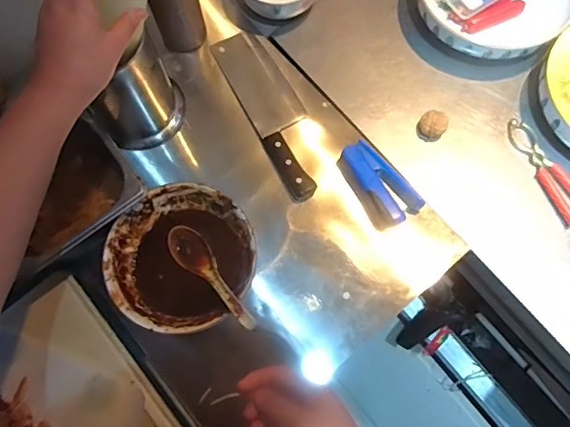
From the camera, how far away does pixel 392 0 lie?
0.749 metres

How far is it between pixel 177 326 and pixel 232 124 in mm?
285

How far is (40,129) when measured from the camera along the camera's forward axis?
400 mm

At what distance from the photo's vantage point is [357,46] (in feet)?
2.404

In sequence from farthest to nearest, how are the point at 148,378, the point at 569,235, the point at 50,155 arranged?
the point at 569,235 → the point at 148,378 → the point at 50,155

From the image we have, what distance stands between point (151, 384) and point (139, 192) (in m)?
0.228

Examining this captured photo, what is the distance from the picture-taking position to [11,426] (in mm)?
542

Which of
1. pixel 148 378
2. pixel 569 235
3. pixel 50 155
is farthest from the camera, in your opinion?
pixel 569 235

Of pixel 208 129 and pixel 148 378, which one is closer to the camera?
pixel 148 378

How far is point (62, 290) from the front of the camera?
0.596 metres

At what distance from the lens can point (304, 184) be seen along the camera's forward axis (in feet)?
2.076

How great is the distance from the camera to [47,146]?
1.334 ft

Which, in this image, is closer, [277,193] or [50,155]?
[50,155]

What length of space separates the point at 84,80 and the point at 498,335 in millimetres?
800

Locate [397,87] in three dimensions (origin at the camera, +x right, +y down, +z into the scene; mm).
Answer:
(165, -184, 709)

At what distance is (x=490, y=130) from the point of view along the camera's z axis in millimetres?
679

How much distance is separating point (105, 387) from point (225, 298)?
0.179 metres

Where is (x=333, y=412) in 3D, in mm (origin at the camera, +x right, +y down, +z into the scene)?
(43, 177, 431)

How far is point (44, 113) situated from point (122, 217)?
19.4 centimetres

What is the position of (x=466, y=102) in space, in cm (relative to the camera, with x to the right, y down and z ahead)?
(25.9, -15.8, 69.4)

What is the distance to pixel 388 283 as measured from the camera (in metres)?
0.610

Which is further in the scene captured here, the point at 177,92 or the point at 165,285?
the point at 177,92

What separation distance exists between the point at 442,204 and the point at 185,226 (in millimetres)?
360
